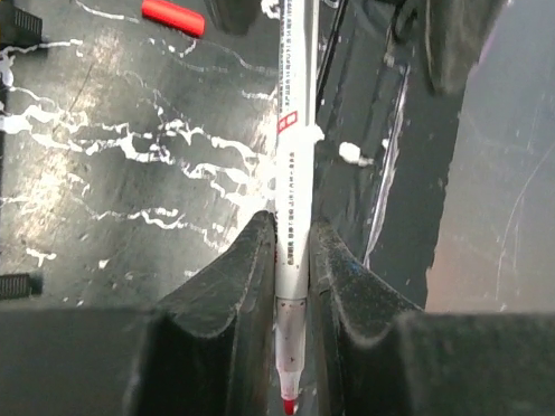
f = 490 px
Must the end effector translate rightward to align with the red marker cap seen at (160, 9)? No
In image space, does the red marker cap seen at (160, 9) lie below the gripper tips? No
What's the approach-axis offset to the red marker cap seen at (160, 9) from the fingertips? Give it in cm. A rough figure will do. About 20 cm
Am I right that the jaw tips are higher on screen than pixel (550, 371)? Yes
